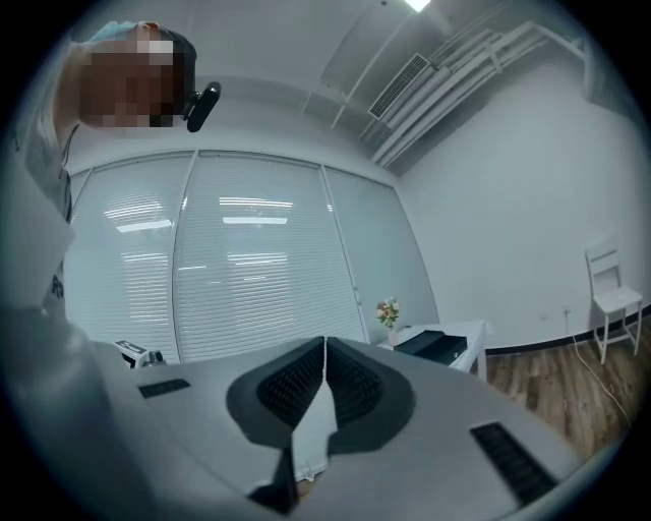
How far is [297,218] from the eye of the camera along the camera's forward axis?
42.37 inches

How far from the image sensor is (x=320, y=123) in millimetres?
1669

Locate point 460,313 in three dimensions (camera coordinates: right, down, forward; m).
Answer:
(1.474, 0.580, 1.320)

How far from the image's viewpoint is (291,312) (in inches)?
33.59

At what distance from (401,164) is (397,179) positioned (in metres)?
0.27

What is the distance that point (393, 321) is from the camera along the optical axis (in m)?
0.87

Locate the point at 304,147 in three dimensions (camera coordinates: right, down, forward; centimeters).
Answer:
(-22.1, -117.3, 135.4)

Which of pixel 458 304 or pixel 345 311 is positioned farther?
pixel 458 304

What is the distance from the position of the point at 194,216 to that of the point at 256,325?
0.76 m

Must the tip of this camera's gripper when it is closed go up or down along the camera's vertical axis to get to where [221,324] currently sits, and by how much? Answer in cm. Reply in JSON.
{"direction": "down", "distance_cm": 27.1}

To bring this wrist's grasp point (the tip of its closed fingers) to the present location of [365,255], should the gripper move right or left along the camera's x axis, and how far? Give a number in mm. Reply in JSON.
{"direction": "right", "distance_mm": 335}

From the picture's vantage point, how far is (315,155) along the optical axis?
1383 millimetres

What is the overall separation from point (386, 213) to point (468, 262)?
3.470 ft

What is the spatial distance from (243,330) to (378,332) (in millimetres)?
924

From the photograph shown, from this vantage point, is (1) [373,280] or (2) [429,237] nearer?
(1) [373,280]

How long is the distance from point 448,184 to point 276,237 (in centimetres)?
200.8

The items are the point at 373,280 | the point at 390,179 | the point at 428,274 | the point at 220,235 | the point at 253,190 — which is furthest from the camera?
the point at 390,179

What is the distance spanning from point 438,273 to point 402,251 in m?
0.57

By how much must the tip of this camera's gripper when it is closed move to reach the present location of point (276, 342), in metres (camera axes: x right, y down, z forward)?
(-0.265, 0.390, 0.651)

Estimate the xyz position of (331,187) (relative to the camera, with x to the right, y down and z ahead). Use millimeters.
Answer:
(45, -680, 1336)

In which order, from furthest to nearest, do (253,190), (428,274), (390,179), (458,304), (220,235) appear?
(390,179) > (428,274) > (458,304) > (253,190) > (220,235)

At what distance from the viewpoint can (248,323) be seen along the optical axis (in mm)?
733

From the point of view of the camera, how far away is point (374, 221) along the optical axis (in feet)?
4.78

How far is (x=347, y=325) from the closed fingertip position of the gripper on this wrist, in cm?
96.8

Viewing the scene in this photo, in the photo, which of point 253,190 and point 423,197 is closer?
point 253,190

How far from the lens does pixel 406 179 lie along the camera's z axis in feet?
6.41

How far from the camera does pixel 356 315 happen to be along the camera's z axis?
103.7 cm
